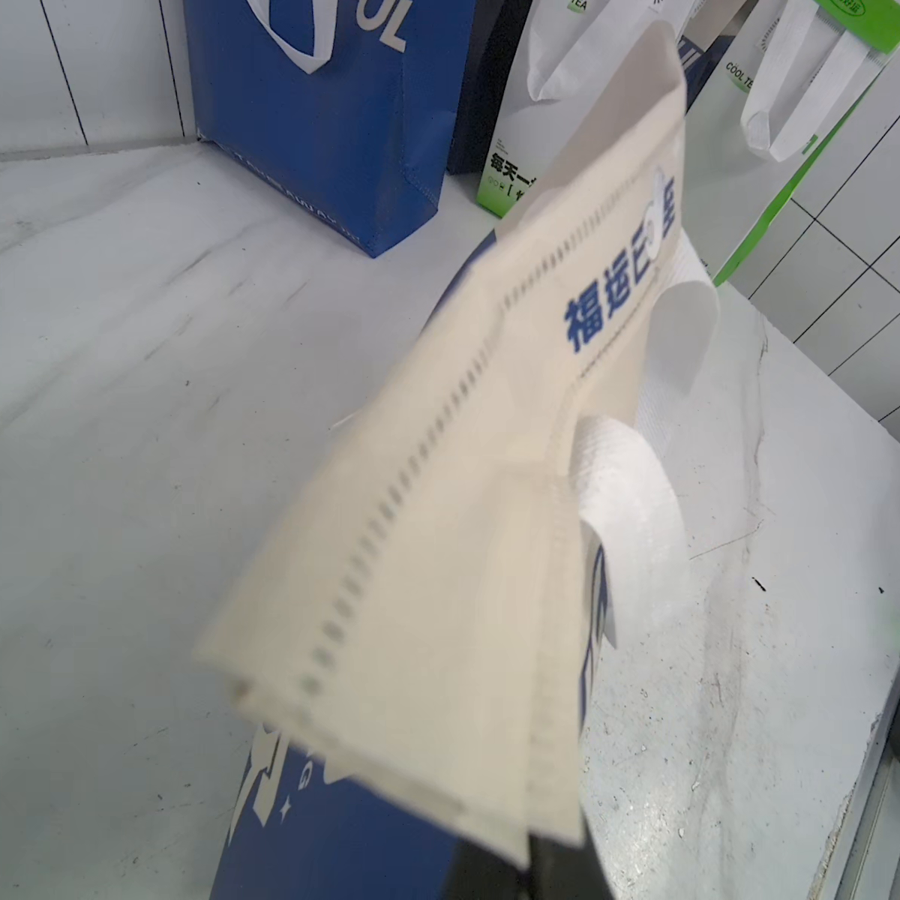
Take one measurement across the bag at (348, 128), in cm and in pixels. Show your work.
True size ~ 21.3 cm
Endpoints: (198, 128), (452, 128)
Apparent size = 452 - 198 = 254 px
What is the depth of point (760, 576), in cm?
40.4
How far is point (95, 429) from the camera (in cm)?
28.5
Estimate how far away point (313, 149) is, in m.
0.39
